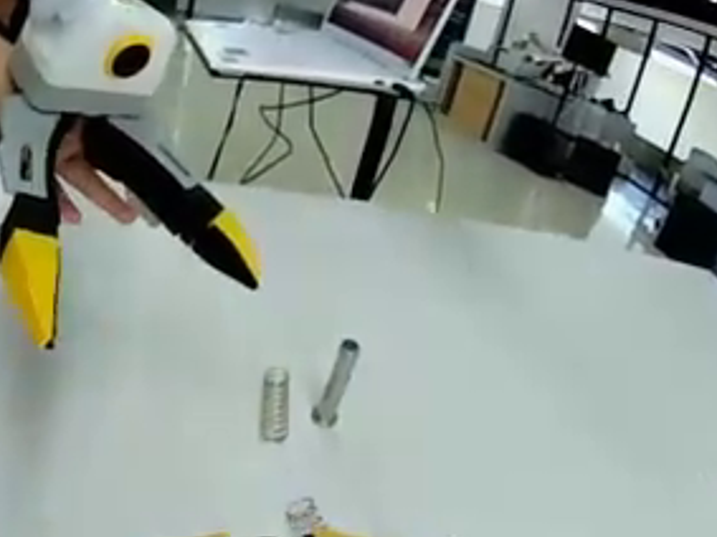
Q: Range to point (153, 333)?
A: 0.337 meters
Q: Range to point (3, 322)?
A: 0.295 meters
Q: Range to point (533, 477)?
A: 0.324 meters
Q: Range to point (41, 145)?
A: 0.217 meters
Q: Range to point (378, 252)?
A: 0.546 meters
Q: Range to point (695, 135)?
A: 4.668 meters
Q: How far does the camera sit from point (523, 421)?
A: 0.373 meters
